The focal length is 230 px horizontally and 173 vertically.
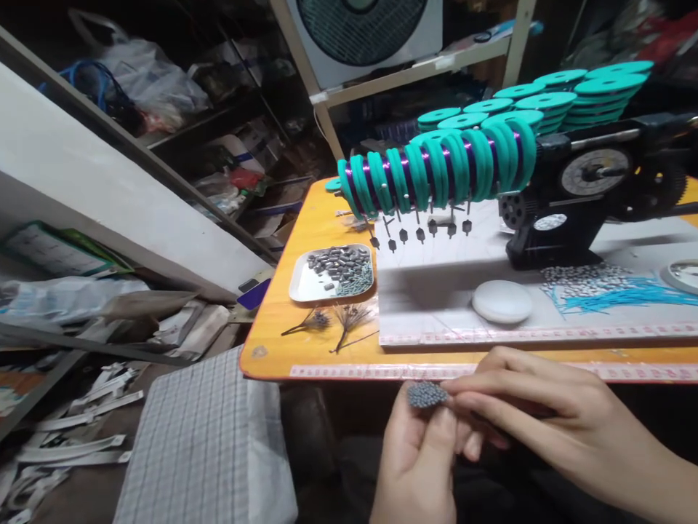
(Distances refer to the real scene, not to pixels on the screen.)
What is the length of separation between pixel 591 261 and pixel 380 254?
257mm

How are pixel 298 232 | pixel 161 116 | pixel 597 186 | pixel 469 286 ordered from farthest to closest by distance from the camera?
pixel 161 116
pixel 298 232
pixel 469 286
pixel 597 186

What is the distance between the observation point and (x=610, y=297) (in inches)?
9.21

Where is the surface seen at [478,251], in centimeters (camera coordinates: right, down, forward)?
(18.4, -2.1, 32.4)

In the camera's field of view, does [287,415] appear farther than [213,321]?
No

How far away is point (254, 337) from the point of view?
33.9 centimetres

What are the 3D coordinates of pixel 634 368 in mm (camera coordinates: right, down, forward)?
(258, 127, 203)

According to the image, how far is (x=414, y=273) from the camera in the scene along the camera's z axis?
12.75 inches

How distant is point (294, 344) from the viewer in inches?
12.31

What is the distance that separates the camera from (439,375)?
23.9 cm

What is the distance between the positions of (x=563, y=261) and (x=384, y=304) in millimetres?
226

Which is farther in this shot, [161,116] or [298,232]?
[161,116]

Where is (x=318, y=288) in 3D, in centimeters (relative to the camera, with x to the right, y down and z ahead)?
(-4.9, 5.7, 37.5)

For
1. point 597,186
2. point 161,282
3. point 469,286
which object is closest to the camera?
point 597,186

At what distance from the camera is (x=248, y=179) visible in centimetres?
116.8

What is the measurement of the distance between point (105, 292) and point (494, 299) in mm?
1069

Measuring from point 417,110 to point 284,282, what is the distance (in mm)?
884

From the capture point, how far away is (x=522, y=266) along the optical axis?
0.934 ft

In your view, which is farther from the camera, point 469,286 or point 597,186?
point 469,286

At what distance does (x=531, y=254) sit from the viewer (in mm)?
282

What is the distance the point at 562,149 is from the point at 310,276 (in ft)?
1.175

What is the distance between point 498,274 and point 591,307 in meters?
0.092

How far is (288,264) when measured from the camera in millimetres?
441
